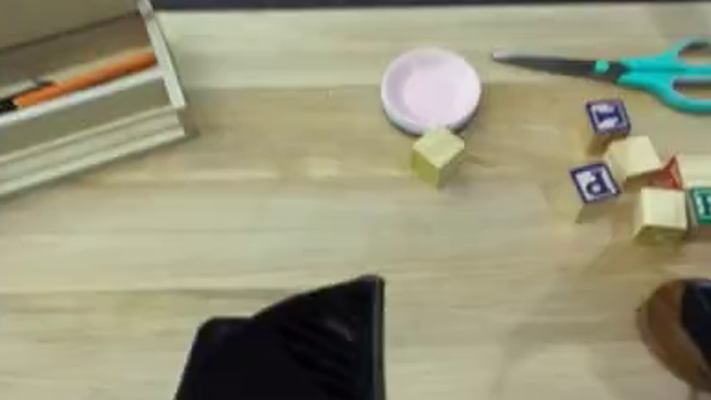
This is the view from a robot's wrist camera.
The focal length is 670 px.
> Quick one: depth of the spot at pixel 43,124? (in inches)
about 21.0 inches
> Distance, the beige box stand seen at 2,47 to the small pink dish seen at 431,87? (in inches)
about 13.6 inches
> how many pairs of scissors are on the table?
there's one pair of scissors.
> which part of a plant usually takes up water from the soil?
the roots
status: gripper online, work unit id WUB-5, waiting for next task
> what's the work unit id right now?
the work unit id is WUB-5.
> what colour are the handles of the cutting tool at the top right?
they're teal.
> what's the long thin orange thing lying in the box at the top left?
it looks like a pen or marker.
